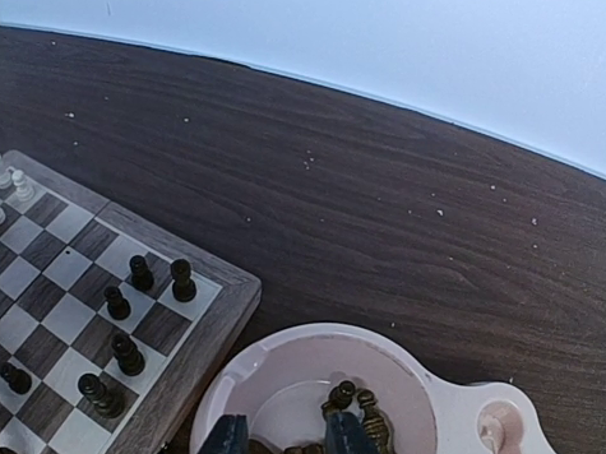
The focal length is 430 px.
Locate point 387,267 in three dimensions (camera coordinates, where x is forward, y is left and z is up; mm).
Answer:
(357, -70, -34)

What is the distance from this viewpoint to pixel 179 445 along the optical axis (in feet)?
0.800

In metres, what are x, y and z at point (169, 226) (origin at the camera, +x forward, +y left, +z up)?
(0.354, 0.113, 0.000)

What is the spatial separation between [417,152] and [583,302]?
23.9 centimetres

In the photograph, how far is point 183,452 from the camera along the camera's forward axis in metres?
0.242

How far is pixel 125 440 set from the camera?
0.219 m

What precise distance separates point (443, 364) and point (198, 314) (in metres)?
0.183

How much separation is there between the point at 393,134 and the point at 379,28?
0.438 ft

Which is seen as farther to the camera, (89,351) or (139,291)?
(139,291)

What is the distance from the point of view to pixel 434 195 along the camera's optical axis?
420 mm

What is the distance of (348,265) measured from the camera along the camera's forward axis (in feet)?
1.156

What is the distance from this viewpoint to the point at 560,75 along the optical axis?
1.464 ft

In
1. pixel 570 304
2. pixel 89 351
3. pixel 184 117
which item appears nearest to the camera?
pixel 89 351

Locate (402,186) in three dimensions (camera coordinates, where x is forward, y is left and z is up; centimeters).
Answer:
(42.2, -9.9, 3.9)

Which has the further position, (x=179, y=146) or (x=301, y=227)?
(x=179, y=146)

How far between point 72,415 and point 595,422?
388 mm

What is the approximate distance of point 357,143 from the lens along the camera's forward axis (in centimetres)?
45.7

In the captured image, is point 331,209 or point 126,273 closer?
point 126,273

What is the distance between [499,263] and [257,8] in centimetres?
41.3

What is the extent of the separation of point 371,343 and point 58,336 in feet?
0.671

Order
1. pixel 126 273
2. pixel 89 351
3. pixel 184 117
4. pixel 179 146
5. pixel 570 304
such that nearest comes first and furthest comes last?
pixel 89 351 < pixel 126 273 < pixel 570 304 < pixel 179 146 < pixel 184 117

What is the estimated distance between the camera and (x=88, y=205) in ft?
1.060

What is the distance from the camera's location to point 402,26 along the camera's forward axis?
467 millimetres
